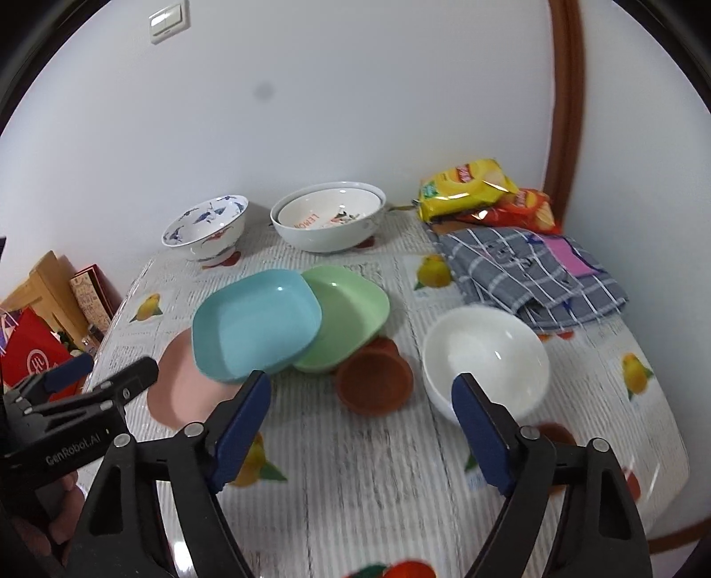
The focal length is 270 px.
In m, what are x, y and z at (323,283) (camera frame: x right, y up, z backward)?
(-0.051, 0.026, -0.374)

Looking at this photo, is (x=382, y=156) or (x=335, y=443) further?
(x=382, y=156)

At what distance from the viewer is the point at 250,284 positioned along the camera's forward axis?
32.0 centimetres

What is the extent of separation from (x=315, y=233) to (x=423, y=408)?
0.890ft

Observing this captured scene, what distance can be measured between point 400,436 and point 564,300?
28.2cm

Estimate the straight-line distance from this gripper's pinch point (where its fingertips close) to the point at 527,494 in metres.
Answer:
0.093

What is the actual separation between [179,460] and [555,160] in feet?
2.480

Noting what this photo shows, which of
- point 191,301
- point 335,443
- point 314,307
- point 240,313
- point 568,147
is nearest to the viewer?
point 335,443

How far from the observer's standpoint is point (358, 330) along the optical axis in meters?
0.324

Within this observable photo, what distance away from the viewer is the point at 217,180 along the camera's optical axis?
47.4 centimetres

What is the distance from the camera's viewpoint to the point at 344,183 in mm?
502

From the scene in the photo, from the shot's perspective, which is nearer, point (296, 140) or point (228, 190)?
point (296, 140)

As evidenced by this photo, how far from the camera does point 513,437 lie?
0.068 meters

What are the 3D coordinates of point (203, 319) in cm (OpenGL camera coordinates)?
(-18.5, -2.0, -28.4)

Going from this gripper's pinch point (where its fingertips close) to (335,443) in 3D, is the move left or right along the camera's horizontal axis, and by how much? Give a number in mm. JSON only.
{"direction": "left", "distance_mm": 25}

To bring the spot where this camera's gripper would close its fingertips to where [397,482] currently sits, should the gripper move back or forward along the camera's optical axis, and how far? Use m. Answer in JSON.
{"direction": "forward", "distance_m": 0.071}

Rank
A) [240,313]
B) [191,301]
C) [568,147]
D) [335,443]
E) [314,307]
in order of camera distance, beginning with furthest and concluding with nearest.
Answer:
[568,147] > [191,301] > [240,313] > [314,307] > [335,443]

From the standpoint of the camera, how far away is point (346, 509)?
0.184 meters

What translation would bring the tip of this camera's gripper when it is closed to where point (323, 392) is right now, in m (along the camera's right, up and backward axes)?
(-0.040, -0.056, -0.142)

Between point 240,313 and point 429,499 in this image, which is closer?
point 429,499

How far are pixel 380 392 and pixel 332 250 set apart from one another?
0.811 feet

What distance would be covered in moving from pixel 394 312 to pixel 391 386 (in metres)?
0.117

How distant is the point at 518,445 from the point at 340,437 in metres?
0.201

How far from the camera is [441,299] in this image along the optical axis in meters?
0.353

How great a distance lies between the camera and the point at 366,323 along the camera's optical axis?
1.084 feet

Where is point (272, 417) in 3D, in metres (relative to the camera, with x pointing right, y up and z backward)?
(-0.091, -0.116, -0.252)

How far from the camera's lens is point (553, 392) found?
23.7 cm
